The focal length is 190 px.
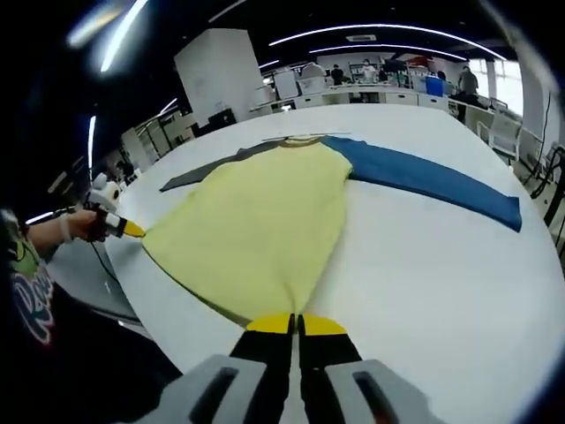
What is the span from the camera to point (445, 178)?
0.685ft

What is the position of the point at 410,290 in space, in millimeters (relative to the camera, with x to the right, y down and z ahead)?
(96, 53, 125)

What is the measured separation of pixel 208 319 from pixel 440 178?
1.153 feet

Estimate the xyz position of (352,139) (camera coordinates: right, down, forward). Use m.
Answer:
(0.140, -0.203, 0.389)

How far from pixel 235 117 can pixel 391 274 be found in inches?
117.19

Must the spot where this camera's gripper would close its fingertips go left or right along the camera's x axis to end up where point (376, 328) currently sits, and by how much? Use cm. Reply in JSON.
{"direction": "right", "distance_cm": 5.0}

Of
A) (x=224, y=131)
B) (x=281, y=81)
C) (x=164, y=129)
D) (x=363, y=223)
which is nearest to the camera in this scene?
(x=363, y=223)

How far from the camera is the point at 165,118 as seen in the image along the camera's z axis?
4104mm

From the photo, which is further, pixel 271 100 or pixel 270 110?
pixel 270 110

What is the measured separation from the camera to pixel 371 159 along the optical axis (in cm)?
29.0

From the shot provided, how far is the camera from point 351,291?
141 millimetres

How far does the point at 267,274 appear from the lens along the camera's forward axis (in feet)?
0.531

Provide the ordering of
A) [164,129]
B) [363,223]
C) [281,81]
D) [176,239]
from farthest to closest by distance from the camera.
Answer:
1. [164,129]
2. [281,81]
3. [176,239]
4. [363,223]

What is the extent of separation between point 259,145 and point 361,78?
18.685ft

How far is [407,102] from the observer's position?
1463 mm

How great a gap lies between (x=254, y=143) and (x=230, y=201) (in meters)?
0.347

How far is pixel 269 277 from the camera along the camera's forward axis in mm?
158

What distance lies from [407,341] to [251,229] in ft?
0.645

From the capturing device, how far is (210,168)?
1.592ft

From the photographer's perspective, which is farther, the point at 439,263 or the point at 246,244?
the point at 246,244

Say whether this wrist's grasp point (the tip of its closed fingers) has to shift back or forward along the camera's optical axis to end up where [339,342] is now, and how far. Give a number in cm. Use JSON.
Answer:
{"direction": "back", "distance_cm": 5.4}

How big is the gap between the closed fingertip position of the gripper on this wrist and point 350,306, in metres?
0.035

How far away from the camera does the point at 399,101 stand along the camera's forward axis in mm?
1504

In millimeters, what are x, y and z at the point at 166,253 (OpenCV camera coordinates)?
(-195, 42, 236)

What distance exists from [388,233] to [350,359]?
144 mm

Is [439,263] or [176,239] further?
[176,239]

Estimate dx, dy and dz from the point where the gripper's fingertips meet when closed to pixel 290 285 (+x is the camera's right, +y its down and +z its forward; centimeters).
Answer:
(-1.3, -0.6, 1.9)
